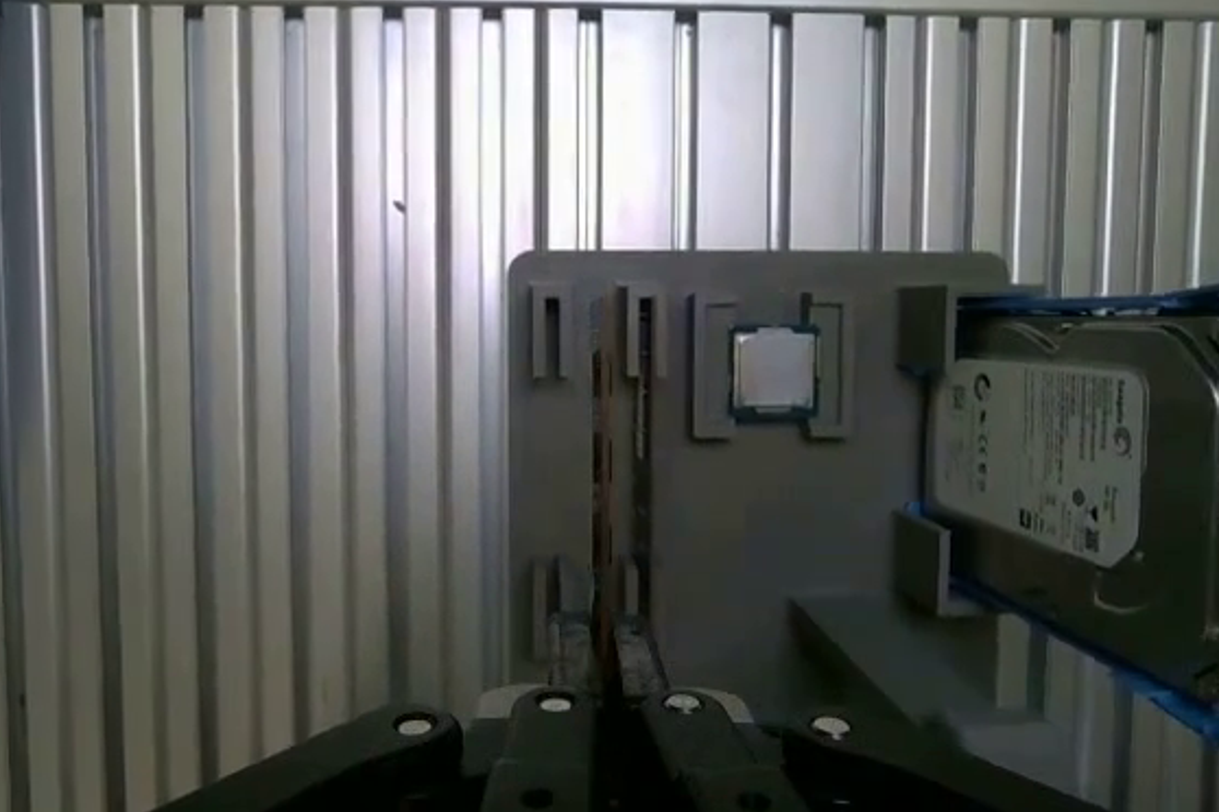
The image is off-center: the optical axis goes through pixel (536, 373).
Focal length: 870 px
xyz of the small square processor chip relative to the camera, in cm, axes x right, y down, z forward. [9.4, 0.0, 34.0]
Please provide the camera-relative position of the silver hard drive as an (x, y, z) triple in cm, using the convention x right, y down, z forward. [16.6, 3.1, 26.2]
